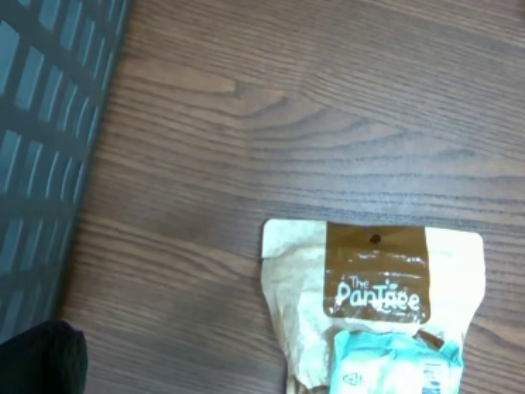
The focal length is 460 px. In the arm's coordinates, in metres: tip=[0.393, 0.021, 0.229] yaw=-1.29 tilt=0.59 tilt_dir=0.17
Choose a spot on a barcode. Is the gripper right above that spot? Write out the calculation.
Barcode: pixel (432, 390)
Spot straight below the gripper: (274, 276)
Gap right in the picture: about 0.093 m
Gap up in the picture: about -0.063 m
Picture right, in the arm's axes = (cos(yaw), sin(yaw)) = (cos(-1.29), sin(-1.29)) = (0.277, -0.961)
Picture up, in the arm's axes = (-sin(yaw), cos(yaw)) = (0.961, 0.277)
Move = gap right * picture right + gap up * picture up = 0.093 * (0.277, -0.961) + (-0.063) * (0.961, 0.277) = (-0.035, -0.107) m
Target = tip + move = (0.393, 0.021) + (-0.035, -0.107) = (0.358, -0.086) m
Length of the move = sqrt((-0.035)^2 + (-0.107)^2) = 0.113 m
Lined up (within 0.02 m)? 0.113 >= 0.02, so no
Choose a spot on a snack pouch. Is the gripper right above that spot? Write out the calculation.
Snack pouch: pixel (373, 290)
Spot straight below the gripper: (274, 276)
Gap right in the picture: about 0.063 m
Gap up in the picture: about -0.008 m
Picture right, in the arm's axes = (cos(yaw), sin(yaw)) = (cos(-1.29), sin(-1.29)) = (0.277, -0.961)
Picture up, in the arm's axes = (-sin(yaw), cos(yaw)) = (0.961, 0.277)
Move = gap right * picture right + gap up * picture up = 0.063 * (0.277, -0.961) + (-0.008) * (0.961, 0.277) = (0.010, -0.063) m
Target = tip + move = (0.393, 0.021) + (0.010, -0.063) = (0.403, -0.042) m
Length of the move = sqrt(0.010^2 + (-0.063)^2) = 0.064 m
Lined up (within 0.02 m)? 0.064 >= 0.02, so no
